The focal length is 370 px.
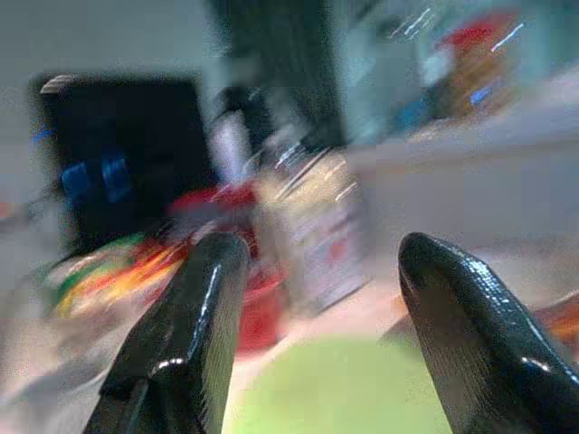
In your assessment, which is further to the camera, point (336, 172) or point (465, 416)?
point (336, 172)

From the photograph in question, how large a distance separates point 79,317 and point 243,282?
0.49 m

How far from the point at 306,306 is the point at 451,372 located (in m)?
0.51

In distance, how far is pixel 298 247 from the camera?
57.0 centimetres

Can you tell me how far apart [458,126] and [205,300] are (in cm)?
50.5

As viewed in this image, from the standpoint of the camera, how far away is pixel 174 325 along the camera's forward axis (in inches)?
2.47

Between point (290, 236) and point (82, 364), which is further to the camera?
point (290, 236)

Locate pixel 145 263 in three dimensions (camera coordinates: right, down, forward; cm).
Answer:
(-22.6, 7.1, 56.3)

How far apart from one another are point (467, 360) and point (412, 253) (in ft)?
0.11

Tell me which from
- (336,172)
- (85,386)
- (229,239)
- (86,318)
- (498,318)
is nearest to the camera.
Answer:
(498,318)

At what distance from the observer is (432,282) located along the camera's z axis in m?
0.08

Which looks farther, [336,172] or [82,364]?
[336,172]

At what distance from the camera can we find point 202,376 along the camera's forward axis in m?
0.06

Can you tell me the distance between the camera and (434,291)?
0.265ft

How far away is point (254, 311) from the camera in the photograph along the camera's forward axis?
0.51 metres

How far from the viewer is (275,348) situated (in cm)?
50.2

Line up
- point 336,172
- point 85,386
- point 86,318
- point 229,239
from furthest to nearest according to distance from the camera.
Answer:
point 336,172 → point 86,318 → point 85,386 → point 229,239

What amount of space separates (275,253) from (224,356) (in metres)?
0.53

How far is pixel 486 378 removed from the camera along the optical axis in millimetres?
61

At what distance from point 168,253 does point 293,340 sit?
23.6 cm

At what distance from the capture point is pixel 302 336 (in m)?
0.52

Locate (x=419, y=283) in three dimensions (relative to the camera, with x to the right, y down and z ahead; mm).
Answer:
(31, 16, 90)

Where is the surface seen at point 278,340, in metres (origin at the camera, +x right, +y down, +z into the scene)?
(-0.021, 0.172, 0.513)
